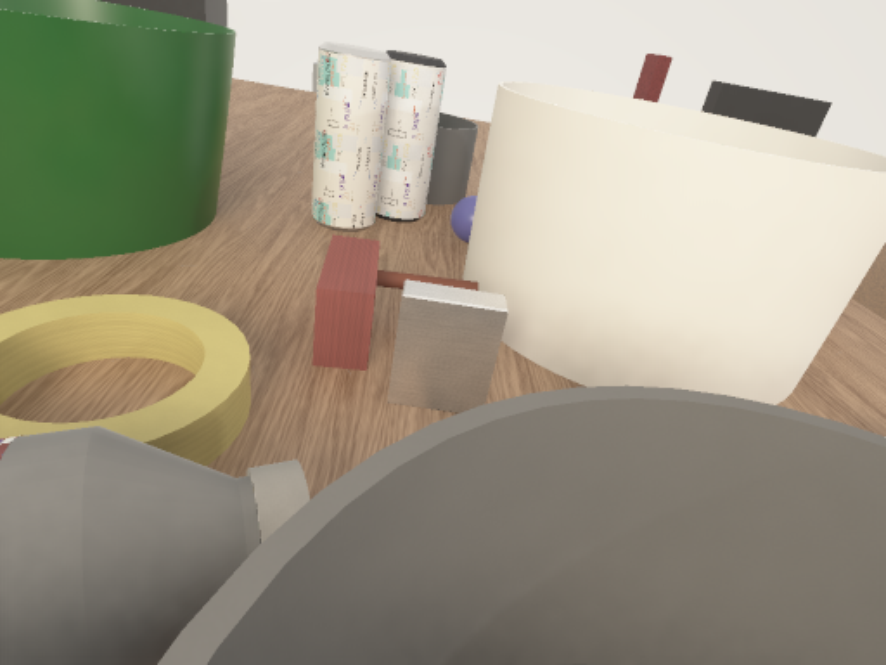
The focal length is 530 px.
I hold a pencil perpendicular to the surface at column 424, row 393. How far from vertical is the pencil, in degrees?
~90 degrees
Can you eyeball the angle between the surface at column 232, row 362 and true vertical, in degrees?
~90 degrees
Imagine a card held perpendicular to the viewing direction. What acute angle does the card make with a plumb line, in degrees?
~29 degrees
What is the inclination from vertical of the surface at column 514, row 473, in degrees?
~5 degrees
